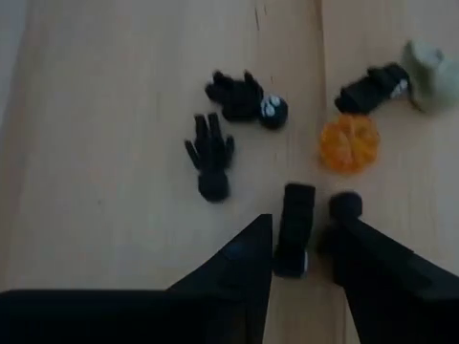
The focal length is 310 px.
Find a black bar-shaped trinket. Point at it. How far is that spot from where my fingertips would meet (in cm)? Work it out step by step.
Where the fingertips would meet: pixel (301, 227), depth ≈ 10.9 cm
Black bar-shaped trinket: pixel (295, 215), depth ≈ 11.6 cm
Forward = object depth - fingertip depth = 11.6 - 10.9 = 0.7 cm
Right of the fingertips ≈ -0.2 cm
Down from the fingertips ≈ -0.3 cm
Total distance = √(forward² + right² + down²) = √(0.7² + (-0.2)² + (-0.3)²) = 0.8 cm
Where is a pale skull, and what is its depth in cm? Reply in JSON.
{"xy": [437, 77], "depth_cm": 12.5}
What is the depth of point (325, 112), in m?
0.137
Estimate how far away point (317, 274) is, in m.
0.121
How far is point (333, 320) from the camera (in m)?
0.117
